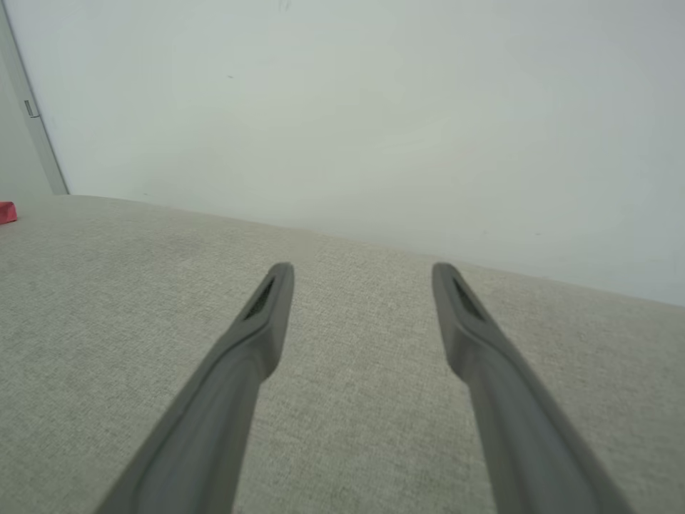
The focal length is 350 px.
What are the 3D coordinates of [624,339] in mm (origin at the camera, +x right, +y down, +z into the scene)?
(200, 58, 233)

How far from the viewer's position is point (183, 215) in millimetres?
458

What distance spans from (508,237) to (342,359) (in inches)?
14.54

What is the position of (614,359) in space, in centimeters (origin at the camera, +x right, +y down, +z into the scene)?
(17.6, 6.6, 21.3)

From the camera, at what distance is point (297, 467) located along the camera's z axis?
0.507ft

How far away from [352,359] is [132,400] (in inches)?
4.75

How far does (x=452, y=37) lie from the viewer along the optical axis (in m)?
0.409

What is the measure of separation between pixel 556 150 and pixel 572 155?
0.020 metres

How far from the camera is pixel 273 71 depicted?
52.2 centimetres

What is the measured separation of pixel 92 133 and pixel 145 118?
0.180m

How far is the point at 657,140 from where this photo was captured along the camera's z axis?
368mm

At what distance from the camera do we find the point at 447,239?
521mm

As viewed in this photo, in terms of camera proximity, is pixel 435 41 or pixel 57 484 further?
pixel 435 41

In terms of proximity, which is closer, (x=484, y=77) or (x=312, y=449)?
(x=312, y=449)

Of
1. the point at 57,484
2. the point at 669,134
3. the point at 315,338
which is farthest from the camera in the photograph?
the point at 669,134

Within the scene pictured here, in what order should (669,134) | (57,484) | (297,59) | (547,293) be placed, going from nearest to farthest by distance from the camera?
(57,484) → (547,293) → (669,134) → (297,59)

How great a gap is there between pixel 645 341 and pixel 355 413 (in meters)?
0.215

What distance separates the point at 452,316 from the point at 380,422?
0.112m

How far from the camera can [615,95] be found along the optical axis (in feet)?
1.206

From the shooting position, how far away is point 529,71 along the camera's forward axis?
0.392 meters

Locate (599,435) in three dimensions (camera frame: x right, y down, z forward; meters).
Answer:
(0.128, 0.090, 0.165)

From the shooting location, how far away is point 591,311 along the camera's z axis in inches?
10.52

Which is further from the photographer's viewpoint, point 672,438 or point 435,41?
point 435,41
